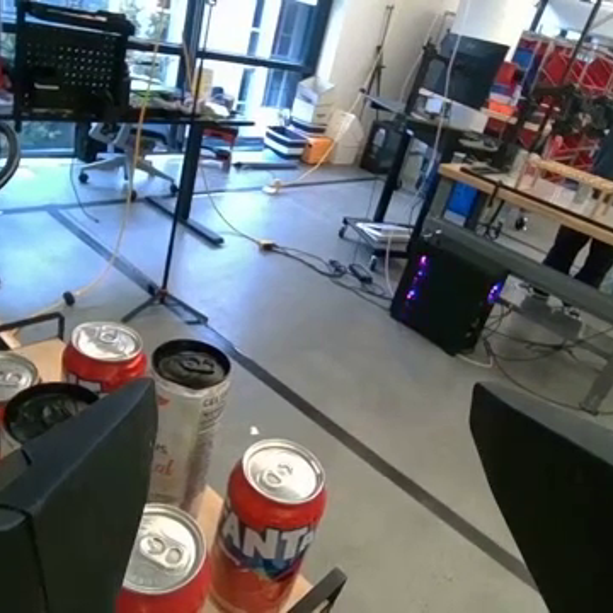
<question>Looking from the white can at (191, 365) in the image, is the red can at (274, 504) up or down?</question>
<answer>down</answer>
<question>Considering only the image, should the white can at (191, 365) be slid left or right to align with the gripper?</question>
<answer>right</answer>
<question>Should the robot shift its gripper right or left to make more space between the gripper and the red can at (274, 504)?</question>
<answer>right</answer>
